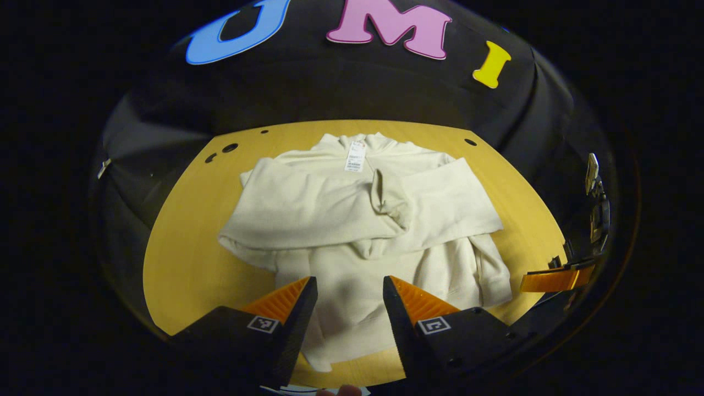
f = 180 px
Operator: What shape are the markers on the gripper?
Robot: Square
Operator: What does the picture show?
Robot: A cream long-sleeved garment with its sleeves folded across it lies on a wooden table in front of two gripper jaws, with colourful letters on a dark backdrop behind.
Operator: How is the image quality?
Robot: The view has strong fisheye distortion with dark edges, but the middle is lit well enough to see clearly.
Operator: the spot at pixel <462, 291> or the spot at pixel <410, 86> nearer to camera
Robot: the spot at pixel <462, 291>
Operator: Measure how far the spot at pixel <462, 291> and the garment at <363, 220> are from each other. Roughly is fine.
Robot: 19 cm
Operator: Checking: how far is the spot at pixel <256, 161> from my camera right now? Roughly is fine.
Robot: 39 cm
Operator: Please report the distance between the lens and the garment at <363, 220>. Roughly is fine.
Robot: 24 cm
